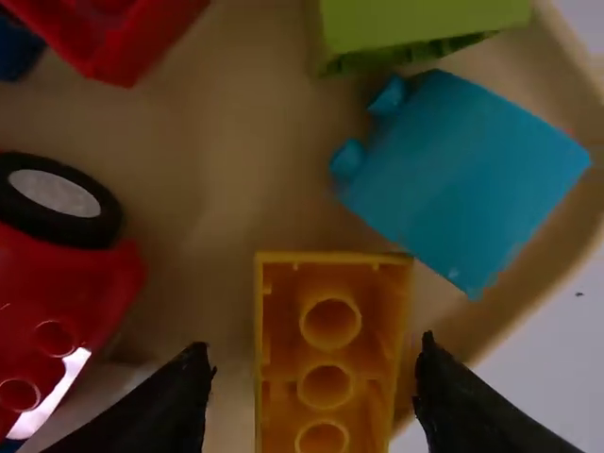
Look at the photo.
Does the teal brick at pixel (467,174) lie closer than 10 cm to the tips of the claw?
yes

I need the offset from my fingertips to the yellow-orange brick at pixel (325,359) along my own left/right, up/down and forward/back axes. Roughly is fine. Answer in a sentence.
Seen from the gripper's frame, the fingertips reach the yellow-orange brick at pixel (325,359) by moving 0 cm right, 1 cm up and 1 cm back.

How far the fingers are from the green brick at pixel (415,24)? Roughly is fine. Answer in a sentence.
Measured at the fingertips, my distance to the green brick at pixel (415,24) is 8 cm.

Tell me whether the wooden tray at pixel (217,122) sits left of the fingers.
yes

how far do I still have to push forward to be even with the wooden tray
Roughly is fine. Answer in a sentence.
In the pointing direction, the distance still to close between the jaws and the wooden tray is 2 cm.

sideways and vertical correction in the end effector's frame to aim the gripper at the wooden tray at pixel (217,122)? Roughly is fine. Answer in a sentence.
To center the wooden tray at pixel (217,122) on the tool axis, the gripper moves 2 cm left and 6 cm up.

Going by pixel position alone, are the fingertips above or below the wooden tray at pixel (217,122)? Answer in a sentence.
The fingertips appear below the wooden tray at pixel (217,122) in the picture.

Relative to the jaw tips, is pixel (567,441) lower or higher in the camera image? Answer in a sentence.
In the camera image, pixel (567,441) appears lower than the jaw tips.

